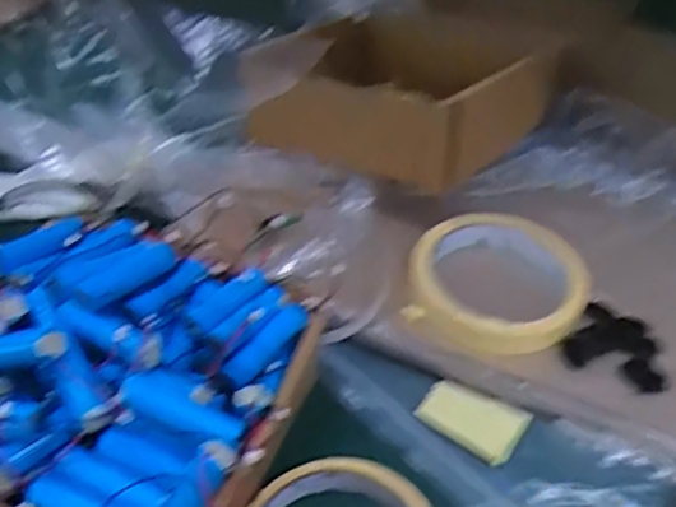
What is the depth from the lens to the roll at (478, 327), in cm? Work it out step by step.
Edges: (409, 283), (591, 283)
Actual size parallel to the image plane ~ 10.5 cm
Size in pixels = 591 - 409 = 182 px
Focal length ~ 720 px
Depth = focal length * actual size / size in pixels = 720 * 10.5 / 182 = 41.5 cm
